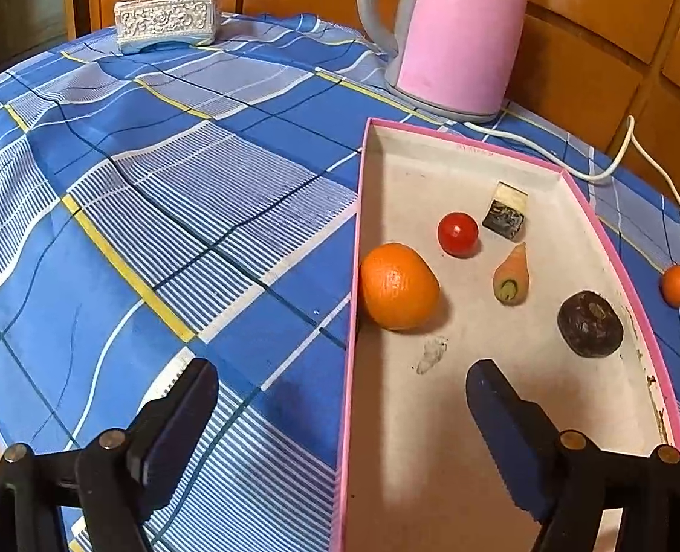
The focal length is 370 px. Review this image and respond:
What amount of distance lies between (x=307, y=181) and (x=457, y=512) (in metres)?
0.224

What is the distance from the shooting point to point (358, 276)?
16.3cm

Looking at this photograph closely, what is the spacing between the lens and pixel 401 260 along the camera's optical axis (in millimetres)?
162

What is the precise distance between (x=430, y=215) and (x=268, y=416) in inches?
6.67

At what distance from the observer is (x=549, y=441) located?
7.1 centimetres

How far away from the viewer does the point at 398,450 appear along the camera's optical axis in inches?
5.64

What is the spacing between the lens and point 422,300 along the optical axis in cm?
16.0

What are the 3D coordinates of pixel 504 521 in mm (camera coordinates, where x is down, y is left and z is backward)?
(107, -71, -124)

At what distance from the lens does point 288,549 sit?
0.378ft

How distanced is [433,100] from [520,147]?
0.109m

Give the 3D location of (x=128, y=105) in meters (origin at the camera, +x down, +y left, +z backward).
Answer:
(-0.175, 0.221, -0.311)

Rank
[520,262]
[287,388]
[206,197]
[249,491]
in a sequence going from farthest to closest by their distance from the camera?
[206,197] > [520,262] > [287,388] > [249,491]

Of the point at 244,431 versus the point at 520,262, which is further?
the point at 520,262

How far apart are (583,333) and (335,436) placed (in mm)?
143

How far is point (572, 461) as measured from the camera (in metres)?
0.063

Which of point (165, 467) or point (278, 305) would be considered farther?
point (278, 305)

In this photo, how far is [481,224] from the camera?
9.84 inches

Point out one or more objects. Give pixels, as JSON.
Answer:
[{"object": "pink-rimmed cardboard tray", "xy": [352, 299]}]
